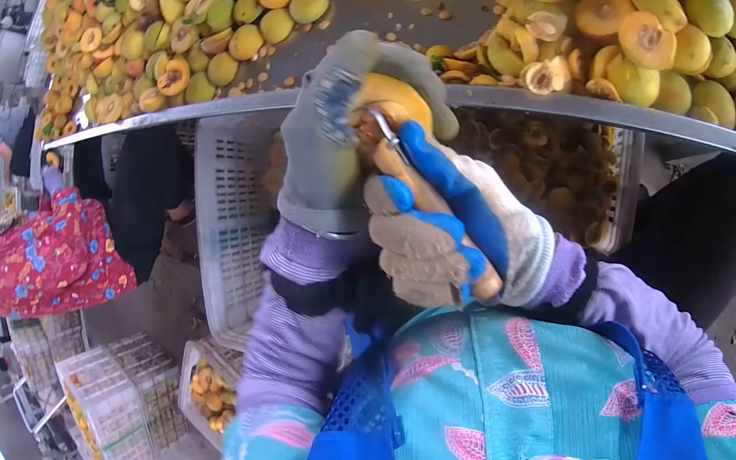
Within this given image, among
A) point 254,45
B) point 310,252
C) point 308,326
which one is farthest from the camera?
point 254,45

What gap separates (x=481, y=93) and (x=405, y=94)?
0.134 metres

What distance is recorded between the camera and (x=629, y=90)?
0.748 feet

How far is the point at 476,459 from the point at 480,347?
0.260 feet

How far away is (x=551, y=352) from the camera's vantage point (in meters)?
0.193

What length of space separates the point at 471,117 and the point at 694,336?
0.430m

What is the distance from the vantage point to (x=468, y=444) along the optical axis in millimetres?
171

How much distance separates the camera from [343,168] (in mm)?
209

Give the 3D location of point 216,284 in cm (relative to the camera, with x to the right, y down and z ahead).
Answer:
(-34.9, 12.3, 73.5)

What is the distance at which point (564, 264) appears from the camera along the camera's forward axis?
8.28 inches

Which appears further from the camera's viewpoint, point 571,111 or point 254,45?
point 254,45

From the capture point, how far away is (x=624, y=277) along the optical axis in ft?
0.708

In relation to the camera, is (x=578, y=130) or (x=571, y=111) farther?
(x=578, y=130)

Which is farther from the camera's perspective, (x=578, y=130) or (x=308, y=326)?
(x=578, y=130)

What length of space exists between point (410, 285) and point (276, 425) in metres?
0.157

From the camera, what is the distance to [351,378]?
0.769ft

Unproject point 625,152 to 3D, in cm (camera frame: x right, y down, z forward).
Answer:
(37.6, -11.8, 40.0)

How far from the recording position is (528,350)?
0.202 metres

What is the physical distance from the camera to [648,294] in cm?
20.5

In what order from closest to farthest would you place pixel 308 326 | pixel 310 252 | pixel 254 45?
pixel 310 252, pixel 308 326, pixel 254 45

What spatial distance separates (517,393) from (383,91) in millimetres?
207

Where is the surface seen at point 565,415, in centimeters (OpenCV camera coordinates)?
(11.6, 11.4, 16.3)

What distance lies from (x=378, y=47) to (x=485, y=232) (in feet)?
0.414
